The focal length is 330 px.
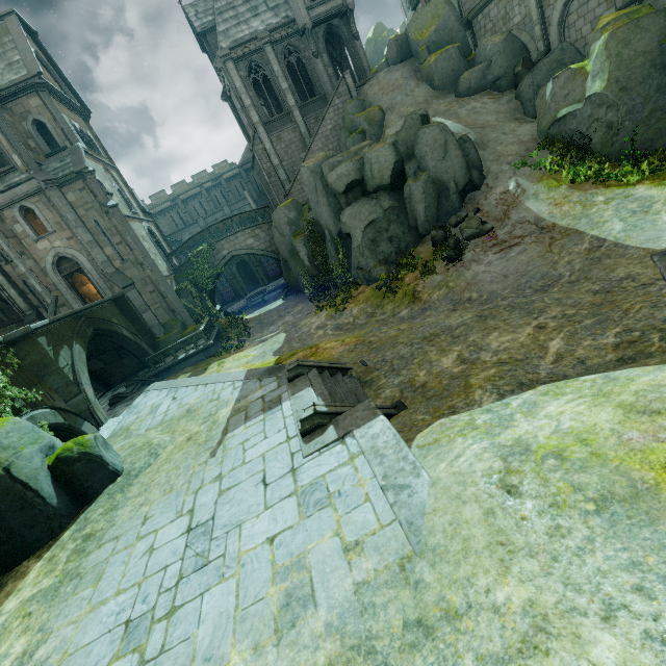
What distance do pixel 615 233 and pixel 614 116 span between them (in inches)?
238

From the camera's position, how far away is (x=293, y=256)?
2575 centimetres

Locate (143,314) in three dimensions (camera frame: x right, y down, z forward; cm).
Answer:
(-1282, -123, 2248)

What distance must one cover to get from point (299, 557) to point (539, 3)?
2766 cm

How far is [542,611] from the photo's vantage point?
8.88ft

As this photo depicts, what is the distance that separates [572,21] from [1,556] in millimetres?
31070

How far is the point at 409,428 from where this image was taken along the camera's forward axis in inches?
269

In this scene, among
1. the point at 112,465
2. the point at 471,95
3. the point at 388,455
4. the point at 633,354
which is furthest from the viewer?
the point at 471,95

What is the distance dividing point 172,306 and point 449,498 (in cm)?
2348

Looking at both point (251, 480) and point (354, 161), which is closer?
point (251, 480)

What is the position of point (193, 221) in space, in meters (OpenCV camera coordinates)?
(-18.87, -15.09, 44.91)

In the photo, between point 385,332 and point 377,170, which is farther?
point 377,170

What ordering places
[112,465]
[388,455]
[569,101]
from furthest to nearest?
[569,101] → [112,465] → [388,455]

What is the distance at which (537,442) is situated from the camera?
4.51 metres

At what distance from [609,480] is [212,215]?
46.2 meters

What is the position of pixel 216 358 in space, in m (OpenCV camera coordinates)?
(-7.02, 1.54, 20.16)

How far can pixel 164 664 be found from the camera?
13.9 feet

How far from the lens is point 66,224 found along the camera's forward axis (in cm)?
2081

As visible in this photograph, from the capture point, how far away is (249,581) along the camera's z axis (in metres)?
4.73

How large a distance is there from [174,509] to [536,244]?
14.5 m

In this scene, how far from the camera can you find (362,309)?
17406 mm

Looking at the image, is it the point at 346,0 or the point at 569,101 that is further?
the point at 346,0

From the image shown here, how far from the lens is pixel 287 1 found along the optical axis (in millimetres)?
26219
